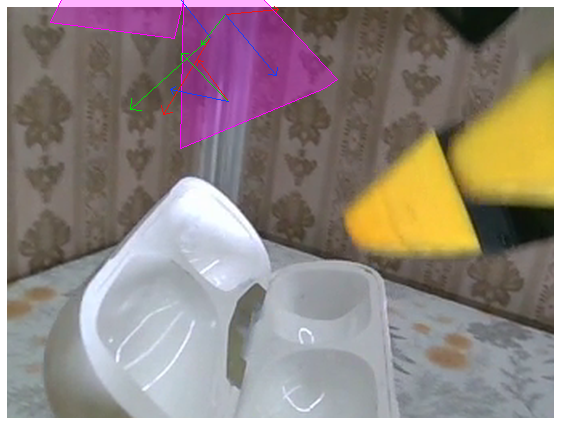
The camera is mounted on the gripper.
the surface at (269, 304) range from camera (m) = 0.095
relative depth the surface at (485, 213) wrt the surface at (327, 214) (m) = -0.572
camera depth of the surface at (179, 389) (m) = 0.068
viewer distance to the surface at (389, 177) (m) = 0.271
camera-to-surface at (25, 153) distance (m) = 0.624
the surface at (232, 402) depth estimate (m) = 0.070
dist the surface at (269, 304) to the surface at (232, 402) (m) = 0.026
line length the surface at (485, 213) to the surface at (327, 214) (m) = 0.572
